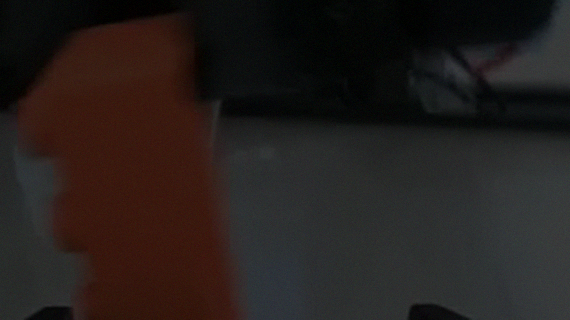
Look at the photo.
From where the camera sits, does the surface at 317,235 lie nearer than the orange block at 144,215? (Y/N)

N

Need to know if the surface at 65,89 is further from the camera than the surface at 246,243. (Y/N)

N

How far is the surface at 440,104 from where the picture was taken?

approx. 675 mm

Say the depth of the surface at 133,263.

approx. 100 mm

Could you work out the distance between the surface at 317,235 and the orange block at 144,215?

approx. 415 mm

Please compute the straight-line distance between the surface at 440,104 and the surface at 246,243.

approx. 269 mm

